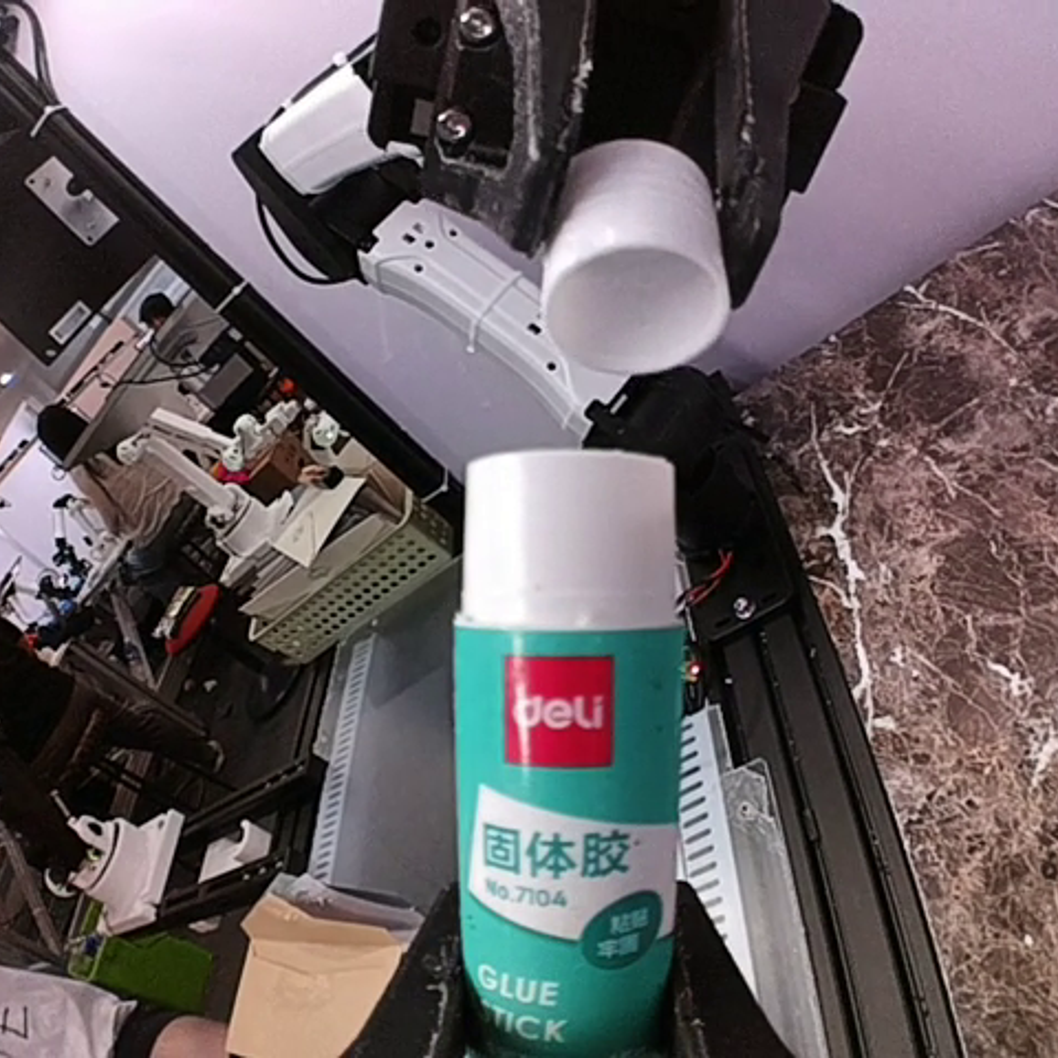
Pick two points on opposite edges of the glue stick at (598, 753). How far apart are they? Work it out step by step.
Physical size ~ 2.1 cm
Endpoints: (457, 753), (677, 753)
Size in the image = 677 - 457 = 220 px
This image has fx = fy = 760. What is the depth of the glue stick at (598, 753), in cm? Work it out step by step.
Distance = focal length * physical size / size in the image = 760 * 2.1 / 220 = 7.3 cm
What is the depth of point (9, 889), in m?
2.361
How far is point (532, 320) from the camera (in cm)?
45.9
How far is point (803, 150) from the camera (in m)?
0.150
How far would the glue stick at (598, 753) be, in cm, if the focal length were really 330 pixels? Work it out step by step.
Distance = focal length * physical size / size in the image = 330 * 2.1 / 220 = 3.1 cm
